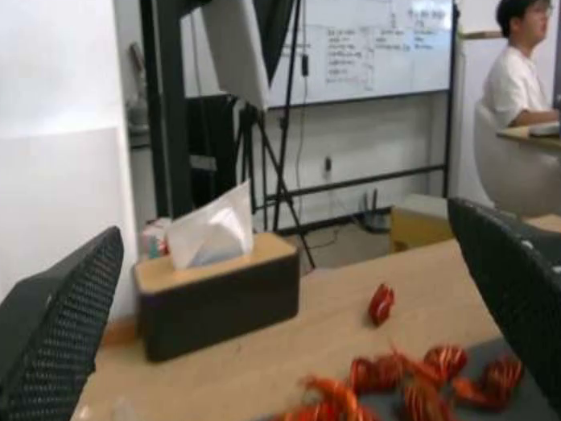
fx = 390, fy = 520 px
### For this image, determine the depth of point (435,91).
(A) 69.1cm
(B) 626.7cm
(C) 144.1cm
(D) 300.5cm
(D)

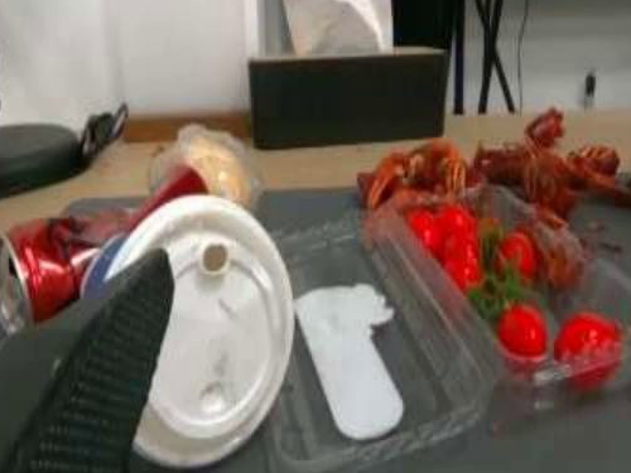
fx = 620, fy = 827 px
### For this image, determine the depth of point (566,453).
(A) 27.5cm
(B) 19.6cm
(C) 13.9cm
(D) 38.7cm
(A)

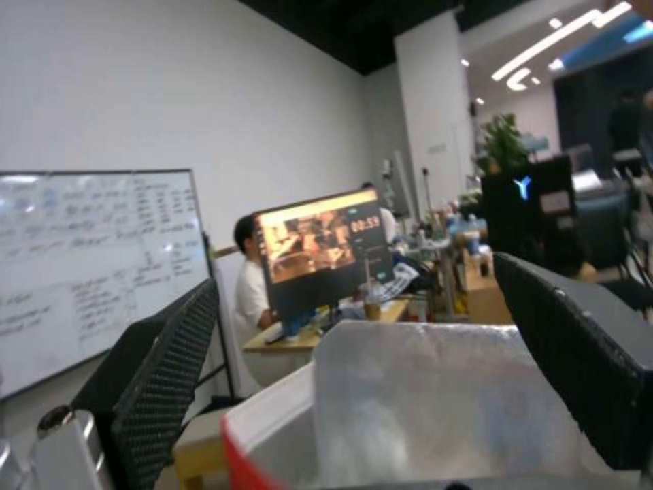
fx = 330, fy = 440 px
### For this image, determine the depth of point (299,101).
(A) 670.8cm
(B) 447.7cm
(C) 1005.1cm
(B)

